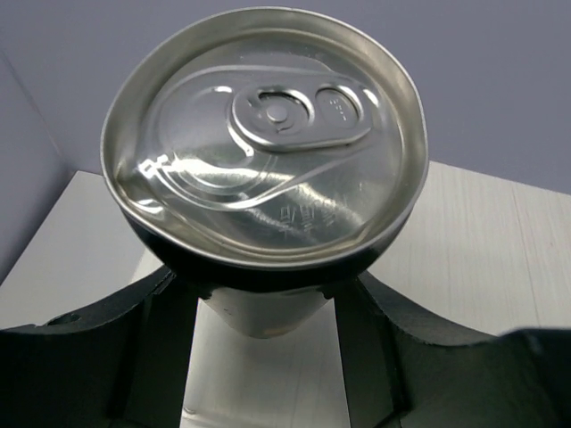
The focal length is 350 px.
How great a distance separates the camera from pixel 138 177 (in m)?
0.089

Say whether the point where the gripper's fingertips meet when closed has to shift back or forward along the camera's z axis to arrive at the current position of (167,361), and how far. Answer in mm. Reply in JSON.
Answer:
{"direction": "back", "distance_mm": 52}

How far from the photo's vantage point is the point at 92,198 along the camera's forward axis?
1.998 ft

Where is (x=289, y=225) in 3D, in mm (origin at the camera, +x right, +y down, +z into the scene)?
(1, 2, 85)

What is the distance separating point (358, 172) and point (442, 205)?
7.00 inches

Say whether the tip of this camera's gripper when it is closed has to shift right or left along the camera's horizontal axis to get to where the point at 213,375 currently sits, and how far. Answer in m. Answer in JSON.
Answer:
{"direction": "left", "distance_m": 0.029}

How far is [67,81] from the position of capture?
47.2cm

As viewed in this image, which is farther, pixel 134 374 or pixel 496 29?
pixel 496 29

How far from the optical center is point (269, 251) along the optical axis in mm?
82

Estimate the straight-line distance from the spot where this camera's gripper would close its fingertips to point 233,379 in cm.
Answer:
7.0

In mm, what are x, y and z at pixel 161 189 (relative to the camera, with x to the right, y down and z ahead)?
(-31, -7, 87)

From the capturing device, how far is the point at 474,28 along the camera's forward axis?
1.061 ft

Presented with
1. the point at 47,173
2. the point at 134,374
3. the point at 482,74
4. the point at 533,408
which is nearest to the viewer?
the point at 533,408

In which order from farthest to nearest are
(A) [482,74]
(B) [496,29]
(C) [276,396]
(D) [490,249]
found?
1. (A) [482,74]
2. (B) [496,29]
3. (D) [490,249]
4. (C) [276,396]

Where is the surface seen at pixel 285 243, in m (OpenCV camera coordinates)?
(0.000, 0.007, 0.083)

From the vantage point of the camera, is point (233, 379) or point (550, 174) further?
point (550, 174)

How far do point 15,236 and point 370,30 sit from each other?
1.929ft

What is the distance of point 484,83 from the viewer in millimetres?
367

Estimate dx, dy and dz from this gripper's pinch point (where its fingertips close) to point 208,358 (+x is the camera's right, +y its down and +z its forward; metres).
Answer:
(-0.032, 0.054, 0.026)

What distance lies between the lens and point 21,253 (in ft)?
1.851

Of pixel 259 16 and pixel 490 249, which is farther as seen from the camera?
pixel 490 249

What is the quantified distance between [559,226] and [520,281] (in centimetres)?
6.4

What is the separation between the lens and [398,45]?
1.149 feet

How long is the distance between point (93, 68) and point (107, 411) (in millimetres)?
488

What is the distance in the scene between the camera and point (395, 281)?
21.0 cm

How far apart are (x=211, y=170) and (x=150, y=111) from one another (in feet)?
0.092
